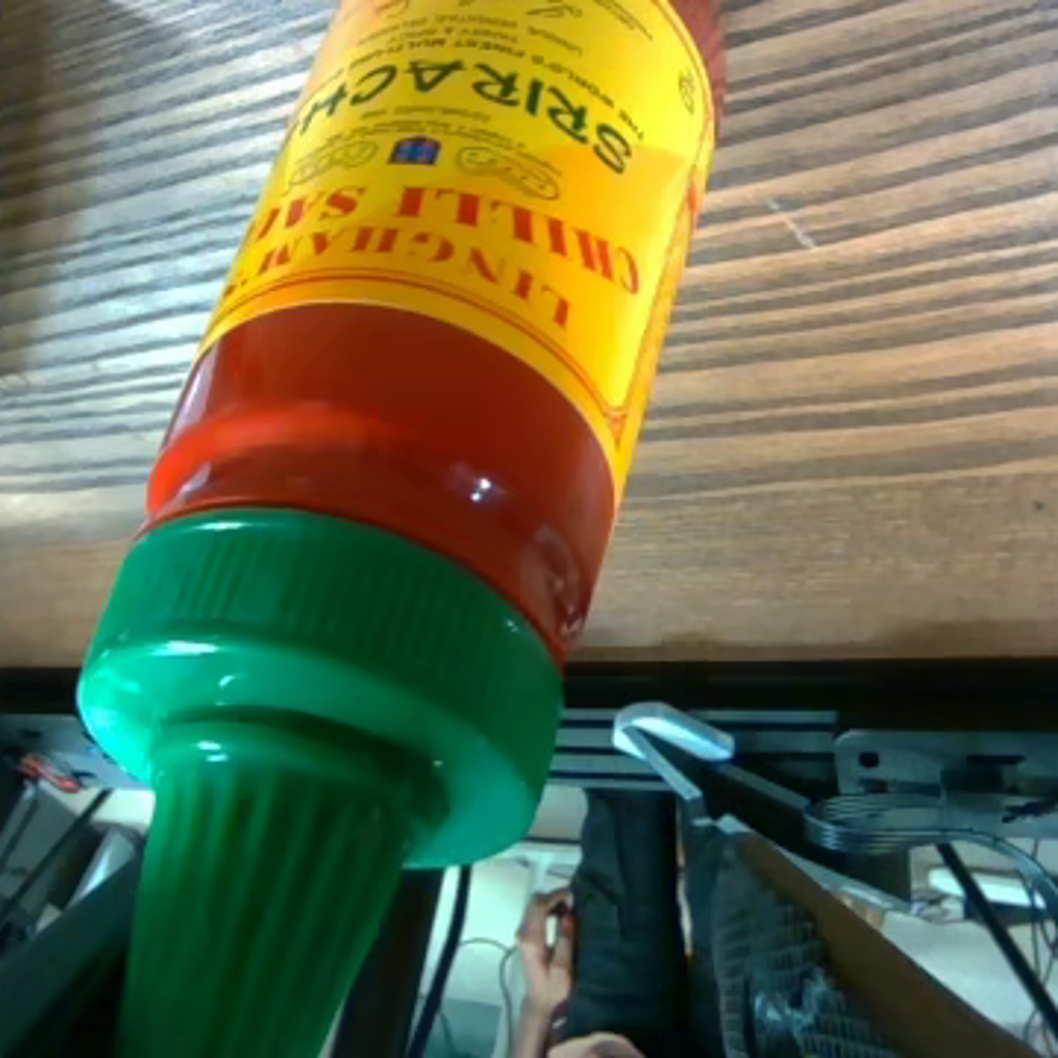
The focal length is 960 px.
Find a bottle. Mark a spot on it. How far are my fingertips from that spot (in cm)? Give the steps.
Where the fingertips would meet: at (461, 876), depth ~ 9.5 cm
Bottle: at (351, 598), depth ~ 7.5 cm
Forward = object depth - fingertip depth = 7.5 - 9.5 = -2.0 cm
Right of the fingertips ~ -0.9 cm
Down from the fingertips ~ -2.9 cm
Straight-line distance = sqrt(forward**2 + right**2 + down**2) = sqrt((-2.0)**2 + (-0.9)**2 + (-2.9)**2) = 3.6 cm
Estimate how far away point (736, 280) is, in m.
0.208
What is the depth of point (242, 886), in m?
0.072
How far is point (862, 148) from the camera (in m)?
0.181
